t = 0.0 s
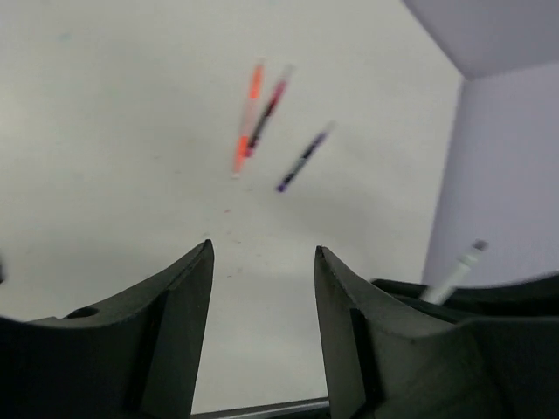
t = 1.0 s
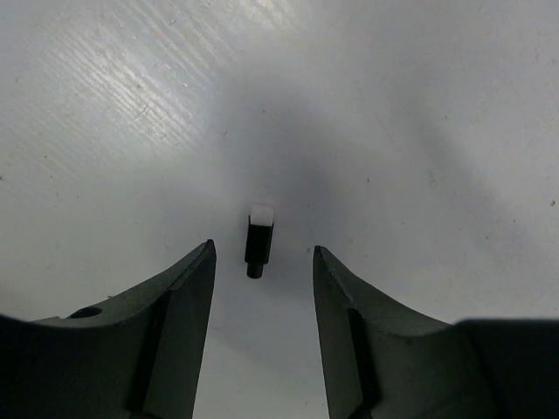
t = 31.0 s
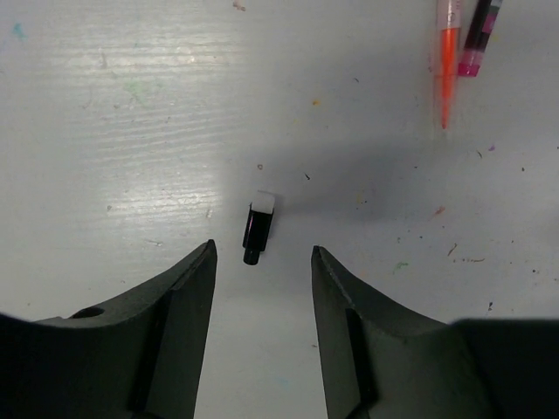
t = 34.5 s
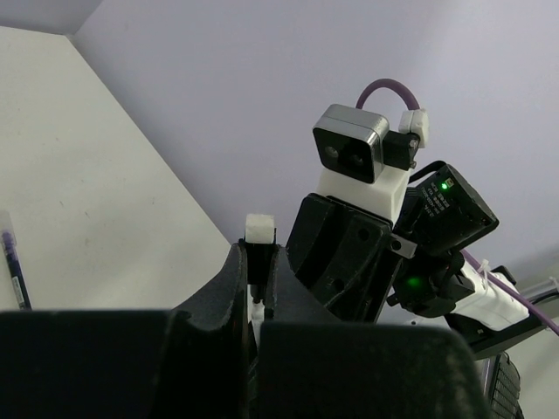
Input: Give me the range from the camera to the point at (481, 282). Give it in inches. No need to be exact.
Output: about 15 inches
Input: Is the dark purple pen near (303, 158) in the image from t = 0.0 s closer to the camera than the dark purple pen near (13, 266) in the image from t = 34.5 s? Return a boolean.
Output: false
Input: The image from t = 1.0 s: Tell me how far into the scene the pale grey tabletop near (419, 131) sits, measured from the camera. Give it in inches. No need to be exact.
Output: about 7 inches
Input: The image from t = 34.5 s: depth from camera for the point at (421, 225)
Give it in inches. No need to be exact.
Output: about 10 inches
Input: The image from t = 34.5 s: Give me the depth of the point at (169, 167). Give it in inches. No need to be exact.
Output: about 31 inches
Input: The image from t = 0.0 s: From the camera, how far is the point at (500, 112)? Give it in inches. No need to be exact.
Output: about 29 inches
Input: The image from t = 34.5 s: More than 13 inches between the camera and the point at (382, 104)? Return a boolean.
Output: true
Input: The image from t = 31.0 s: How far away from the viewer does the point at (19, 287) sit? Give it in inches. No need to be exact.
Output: about 8 inches
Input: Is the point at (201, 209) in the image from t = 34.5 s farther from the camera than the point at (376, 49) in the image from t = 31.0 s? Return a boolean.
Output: true
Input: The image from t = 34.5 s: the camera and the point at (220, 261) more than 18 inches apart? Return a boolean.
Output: true
